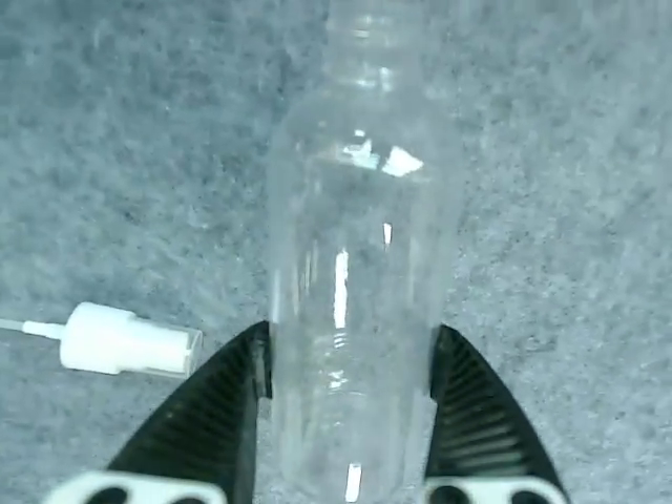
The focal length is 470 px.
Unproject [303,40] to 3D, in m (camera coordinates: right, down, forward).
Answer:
(-0.013, -0.063, 0.140)

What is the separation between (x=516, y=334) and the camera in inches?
7.07

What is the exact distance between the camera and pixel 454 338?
0.120 metres

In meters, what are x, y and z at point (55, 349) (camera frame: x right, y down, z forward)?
(-0.109, 0.036, 0.177)

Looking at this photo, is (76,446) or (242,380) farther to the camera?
(76,446)

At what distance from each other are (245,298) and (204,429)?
0.280 feet

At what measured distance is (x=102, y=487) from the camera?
2.81 inches

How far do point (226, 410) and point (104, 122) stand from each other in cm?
10.3

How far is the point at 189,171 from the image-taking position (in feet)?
0.505

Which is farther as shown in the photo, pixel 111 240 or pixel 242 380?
pixel 111 240

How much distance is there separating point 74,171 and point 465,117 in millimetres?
126

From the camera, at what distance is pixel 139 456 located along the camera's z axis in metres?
0.079

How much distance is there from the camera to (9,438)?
191mm

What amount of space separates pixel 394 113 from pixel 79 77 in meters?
0.095

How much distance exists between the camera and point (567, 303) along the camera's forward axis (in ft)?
0.575

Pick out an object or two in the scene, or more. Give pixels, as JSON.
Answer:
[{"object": "uncapped clear bottle", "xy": [357, 264]}]

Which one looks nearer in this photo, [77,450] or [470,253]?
[470,253]

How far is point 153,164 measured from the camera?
153mm
